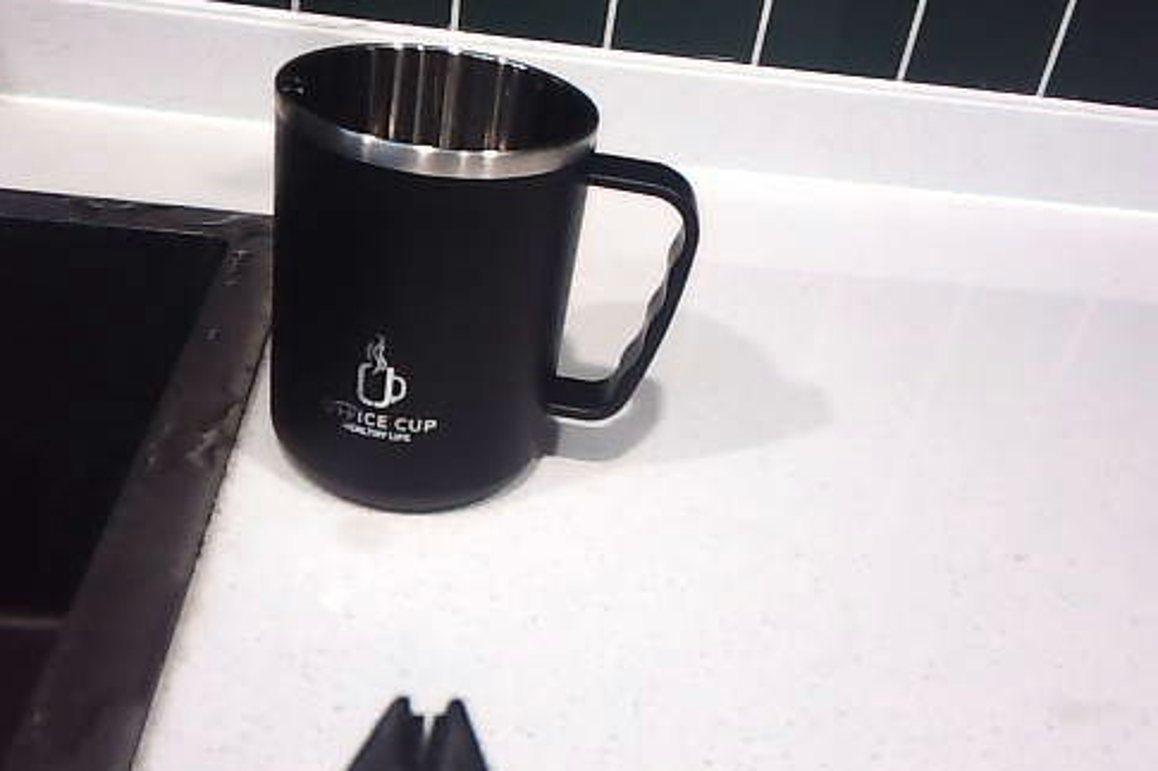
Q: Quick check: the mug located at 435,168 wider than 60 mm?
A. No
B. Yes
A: B.
